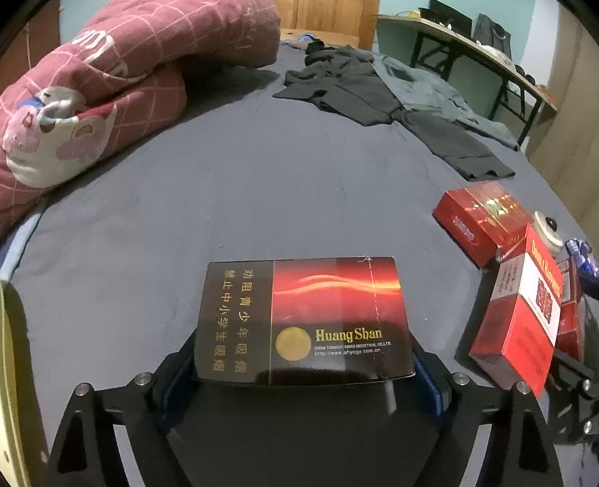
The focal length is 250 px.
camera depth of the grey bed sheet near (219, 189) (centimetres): 17
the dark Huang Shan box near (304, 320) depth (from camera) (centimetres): 9
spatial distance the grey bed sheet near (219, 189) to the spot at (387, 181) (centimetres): 13
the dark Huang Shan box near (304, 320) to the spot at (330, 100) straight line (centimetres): 28
